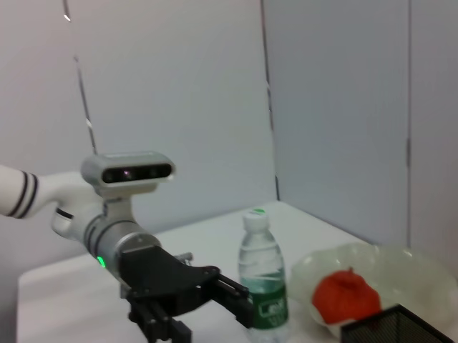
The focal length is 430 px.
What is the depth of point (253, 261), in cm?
53.9
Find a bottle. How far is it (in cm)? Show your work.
Location: (261, 271)
Endpoints: (239, 278), (284, 274)
Apparent size = √((284 − 239)² + (278 − 274)²) = 45 px
True size ≈ 5.6 cm
Depth = focal length × true size / apparent size = 430 × 5.6 / 45 = 53.5 cm
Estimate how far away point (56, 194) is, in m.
0.565
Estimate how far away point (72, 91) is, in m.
0.853
